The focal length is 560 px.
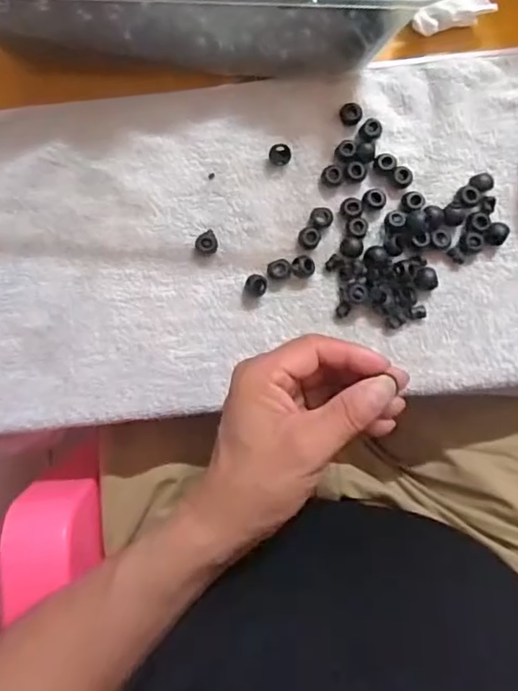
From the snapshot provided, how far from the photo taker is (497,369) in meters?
0.40

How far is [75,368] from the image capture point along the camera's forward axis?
1.260 feet

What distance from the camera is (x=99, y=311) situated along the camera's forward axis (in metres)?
0.39

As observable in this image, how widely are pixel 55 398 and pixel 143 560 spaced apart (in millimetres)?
122

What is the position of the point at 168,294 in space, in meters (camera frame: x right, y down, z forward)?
(-0.064, -0.037, 0.389)

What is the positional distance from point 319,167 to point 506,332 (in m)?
0.17

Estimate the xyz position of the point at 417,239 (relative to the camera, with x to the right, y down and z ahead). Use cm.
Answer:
(10.5, -7.3, 38.2)

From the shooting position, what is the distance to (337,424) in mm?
315

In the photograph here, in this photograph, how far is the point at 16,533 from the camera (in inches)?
15.62

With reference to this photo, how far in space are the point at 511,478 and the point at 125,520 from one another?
0.28 m

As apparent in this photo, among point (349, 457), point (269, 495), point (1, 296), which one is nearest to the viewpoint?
point (269, 495)

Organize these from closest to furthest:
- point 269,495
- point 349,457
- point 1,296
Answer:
point 269,495, point 1,296, point 349,457

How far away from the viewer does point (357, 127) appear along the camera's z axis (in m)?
0.39

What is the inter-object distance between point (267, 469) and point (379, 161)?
218 mm

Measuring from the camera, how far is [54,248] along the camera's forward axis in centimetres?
37.9

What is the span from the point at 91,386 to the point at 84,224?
0.11 meters

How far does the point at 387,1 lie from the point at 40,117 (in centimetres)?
24.9

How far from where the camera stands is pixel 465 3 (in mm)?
370

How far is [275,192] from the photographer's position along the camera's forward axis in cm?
38.8

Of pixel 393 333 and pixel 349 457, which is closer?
pixel 393 333

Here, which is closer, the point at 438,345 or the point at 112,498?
the point at 438,345

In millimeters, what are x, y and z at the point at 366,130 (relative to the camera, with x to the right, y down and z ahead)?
(75, -150, 380)

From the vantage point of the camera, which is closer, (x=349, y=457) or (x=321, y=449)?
(x=321, y=449)
